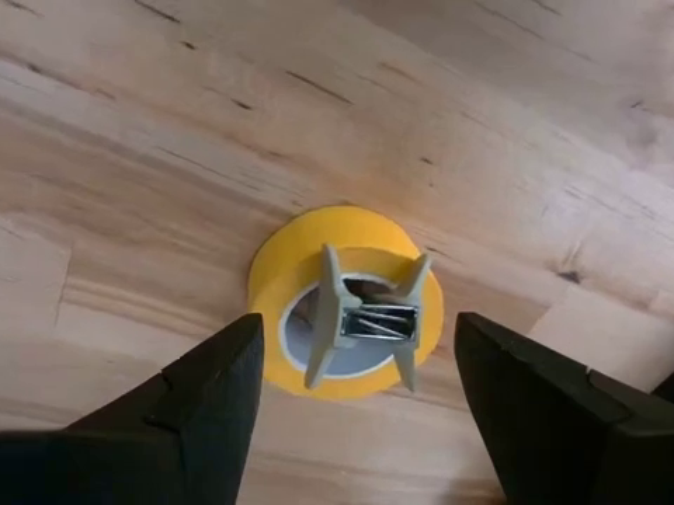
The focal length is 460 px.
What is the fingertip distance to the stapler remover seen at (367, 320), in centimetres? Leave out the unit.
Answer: 1.0
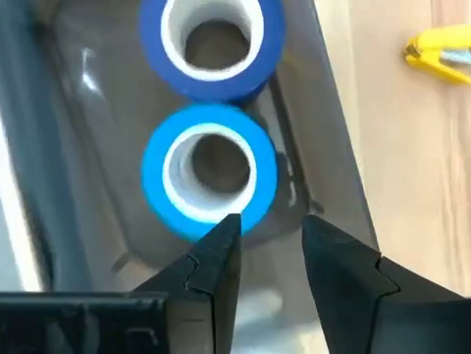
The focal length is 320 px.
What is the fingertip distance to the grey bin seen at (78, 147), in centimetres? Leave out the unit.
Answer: 14.4
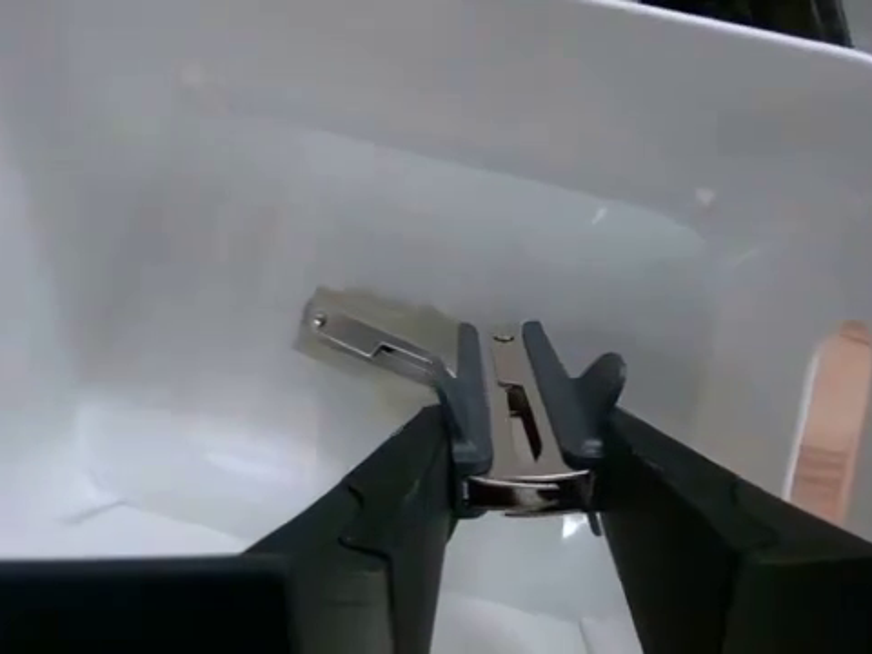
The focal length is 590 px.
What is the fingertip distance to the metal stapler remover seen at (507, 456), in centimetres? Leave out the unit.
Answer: 1.3
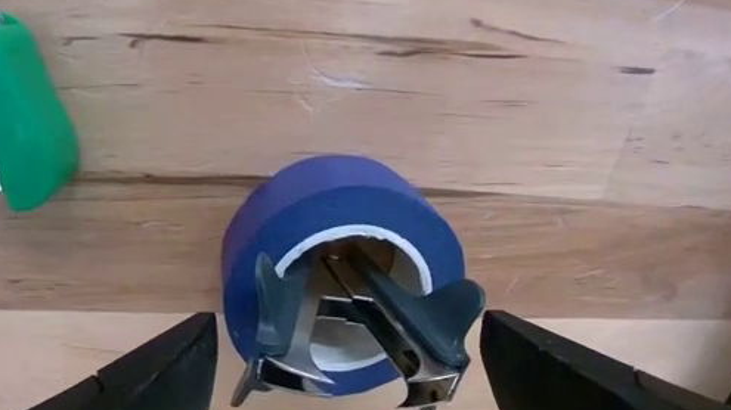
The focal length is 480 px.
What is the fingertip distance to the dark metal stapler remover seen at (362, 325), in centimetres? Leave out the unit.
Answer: 0.4
